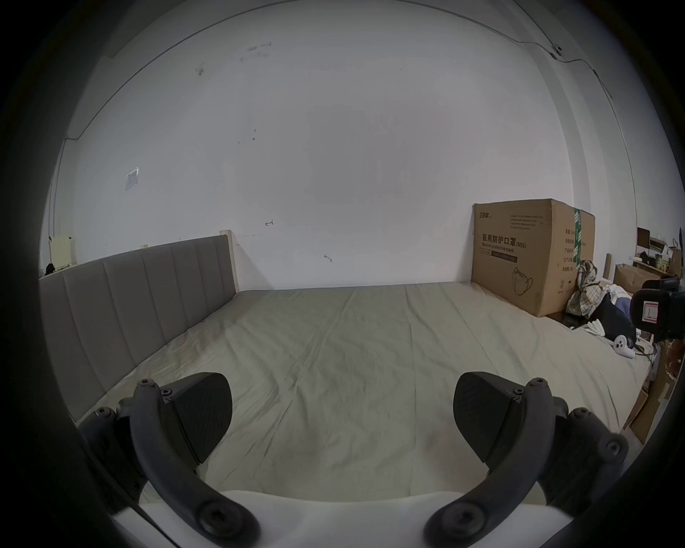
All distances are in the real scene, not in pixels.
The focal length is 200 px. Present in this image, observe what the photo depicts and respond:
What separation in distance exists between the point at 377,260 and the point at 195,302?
0.965 metres

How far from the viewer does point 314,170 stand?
1.030 meters

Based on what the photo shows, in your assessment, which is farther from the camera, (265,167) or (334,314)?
(265,167)

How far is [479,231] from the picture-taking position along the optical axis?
1.041 m

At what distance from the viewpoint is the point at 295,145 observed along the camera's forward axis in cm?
98.9

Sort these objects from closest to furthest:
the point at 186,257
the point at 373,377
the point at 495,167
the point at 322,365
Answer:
1. the point at 373,377
2. the point at 322,365
3. the point at 186,257
4. the point at 495,167

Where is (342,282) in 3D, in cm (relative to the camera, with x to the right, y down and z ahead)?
(-0.1, 4.7, 117.9)

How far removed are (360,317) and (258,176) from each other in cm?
96.8

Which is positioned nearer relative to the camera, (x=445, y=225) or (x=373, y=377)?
(x=373, y=377)

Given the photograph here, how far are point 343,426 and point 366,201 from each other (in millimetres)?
1039

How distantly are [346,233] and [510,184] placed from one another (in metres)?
1.226

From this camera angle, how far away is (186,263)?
69.9 centimetres

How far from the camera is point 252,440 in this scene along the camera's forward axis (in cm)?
25.7

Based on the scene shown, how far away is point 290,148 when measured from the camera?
99.4cm

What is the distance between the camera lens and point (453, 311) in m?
0.737

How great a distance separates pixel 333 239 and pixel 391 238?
331 mm

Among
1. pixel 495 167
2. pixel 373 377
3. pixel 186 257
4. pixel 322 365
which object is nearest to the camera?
pixel 373 377

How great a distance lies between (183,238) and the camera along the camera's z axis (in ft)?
3.615

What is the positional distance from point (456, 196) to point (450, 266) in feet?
1.437

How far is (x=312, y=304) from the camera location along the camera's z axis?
0.917 metres

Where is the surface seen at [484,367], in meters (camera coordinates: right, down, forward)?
(0.361, 0.238, 0.399)

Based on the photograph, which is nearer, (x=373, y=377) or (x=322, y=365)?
(x=373, y=377)

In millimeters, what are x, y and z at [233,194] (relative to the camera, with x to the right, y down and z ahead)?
(-662, -483, 1052)
